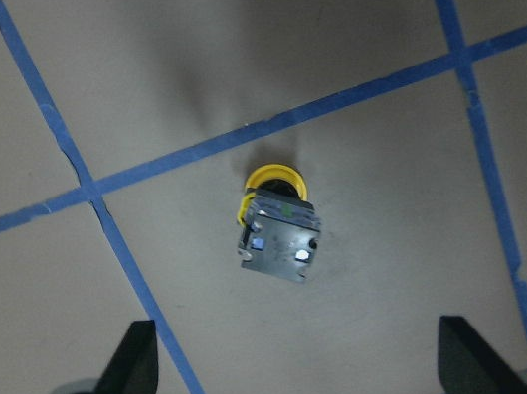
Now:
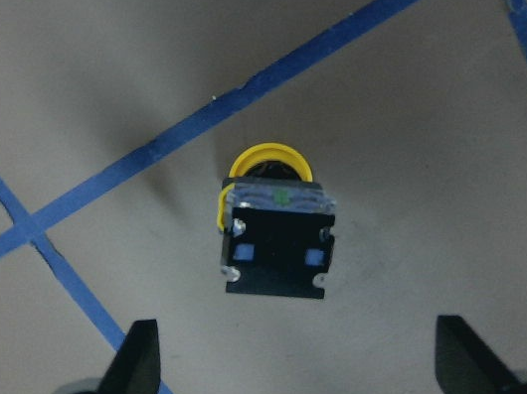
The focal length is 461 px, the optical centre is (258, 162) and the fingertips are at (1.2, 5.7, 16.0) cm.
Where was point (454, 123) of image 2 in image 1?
[416, 176]
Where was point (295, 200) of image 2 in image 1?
[296, 216]
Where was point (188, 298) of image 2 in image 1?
[199, 264]
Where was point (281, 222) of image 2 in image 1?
[285, 229]
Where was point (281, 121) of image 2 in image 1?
[292, 150]
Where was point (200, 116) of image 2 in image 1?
[233, 135]
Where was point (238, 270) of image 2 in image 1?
[250, 254]
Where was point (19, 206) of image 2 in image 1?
[87, 173]
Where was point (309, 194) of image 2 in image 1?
[305, 212]
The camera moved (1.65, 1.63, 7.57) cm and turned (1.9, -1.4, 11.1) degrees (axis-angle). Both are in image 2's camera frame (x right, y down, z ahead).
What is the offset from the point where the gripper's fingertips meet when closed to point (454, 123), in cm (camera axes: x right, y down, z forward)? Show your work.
Same point in image 1: (416, 176)
Lens distortion: small
Without the rotation = (416, 176) rotated by (-1.9, 1.4, -11.1) degrees = (430, 159)
Disparity in y = 159 − 123 = 36 px
Pixels from centre = 159 − 162 = -3 px
Depth = (focal length × move down − pixels from centre × move ahead) / disparity = (461 × 1.63 − (-3) × 7.57) / 36 = (751.43 − (-22.71)) / 36 = 774.14 / 36 = 21.5 cm
Right of the camera = (x − centre x) × depth / focal length = (454 − 258) × 21.5 / 461 = 9.1 cm
Down from the camera = (y − centre y) × depth / focal length = (123 − 162) × 21.5 / 461 = -1.8 cm
From the fingertips = (right, down, depth) − fingertips = (9.1, -1.8, 21.5) − (1.2, 5.7, 16.0) = (7.9, -7.5, 5.5) cm
Is that point where the fingertips would close? no
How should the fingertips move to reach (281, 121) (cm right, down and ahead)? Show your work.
Same point in image 1: (292, 150)
Lens distortion: small
Without the rotation = (292, 150) rotated by (-1.9, 1.4, -11.1) degrees = (302, 158)
Disparity in y = 158 − 121 = 37 px
Pixels from centre = 158 − 162 = -4 px
Depth = (focal length × move down − pixels from centre × move ahead) / disparity = (461 × 1.63 − (-4) × 7.57) / 37 = (751.43 − (-30.28)) / 37 = 781.71 / 37 = 21.1 cm
Right of the camera = (x − centre x) × depth / focal length = (281 − 258) × 21.1 / 461 = 1.1 cm
Down from the camera = (y − centre y) × depth / focal length = (121 − 162) × 21.1 / 461 = -1.9 cm
From the fingertips = (right, down, depth) − fingertips = (1.1, -1.9, 21.1) − (1.2, 5.7, 16.0) = (-0.1, -7.6, 5.1) cm
Is that point where the fingertips would close? no
